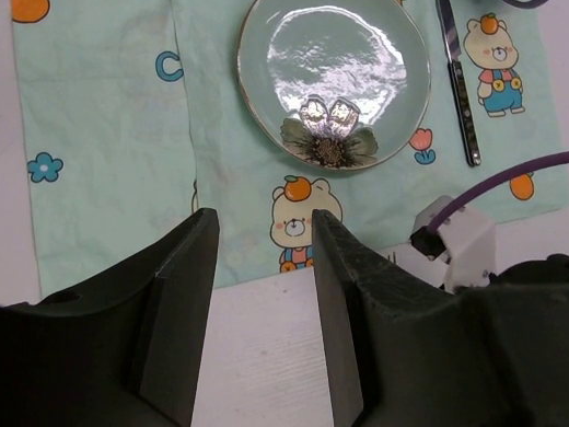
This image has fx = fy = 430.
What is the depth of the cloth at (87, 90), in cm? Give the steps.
Physical size ≈ 12.9 cm
Edge pixels: (21, 98), (183, 81)
Size in the image = sqrt((183 - 21)^2 + (98 - 81)^2) = 163 px
Distance = focal length * physical size / size in the image = 430 * 12.9 / 163 = 34.0 cm
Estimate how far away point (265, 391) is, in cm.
37.3
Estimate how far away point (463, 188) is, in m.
0.453
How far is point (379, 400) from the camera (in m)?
0.064
